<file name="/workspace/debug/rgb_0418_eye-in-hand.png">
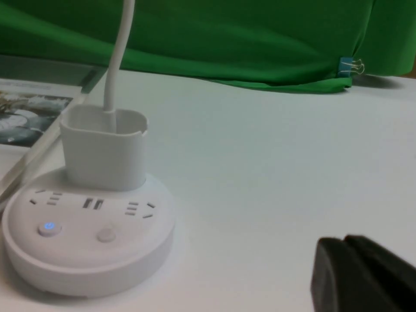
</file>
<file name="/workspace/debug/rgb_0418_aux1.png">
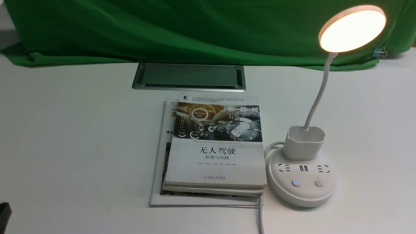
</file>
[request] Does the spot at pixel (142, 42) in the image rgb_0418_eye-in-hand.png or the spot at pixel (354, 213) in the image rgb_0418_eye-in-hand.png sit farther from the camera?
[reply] The more distant is the spot at pixel (142, 42) in the image rgb_0418_eye-in-hand.png.
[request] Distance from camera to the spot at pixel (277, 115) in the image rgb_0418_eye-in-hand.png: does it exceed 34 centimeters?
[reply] Yes
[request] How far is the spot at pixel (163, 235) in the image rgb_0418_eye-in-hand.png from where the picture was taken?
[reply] About 29.9 centimeters.
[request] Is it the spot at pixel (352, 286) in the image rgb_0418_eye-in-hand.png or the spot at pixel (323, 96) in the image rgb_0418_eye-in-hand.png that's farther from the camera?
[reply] The spot at pixel (323, 96) in the image rgb_0418_eye-in-hand.png is further away.
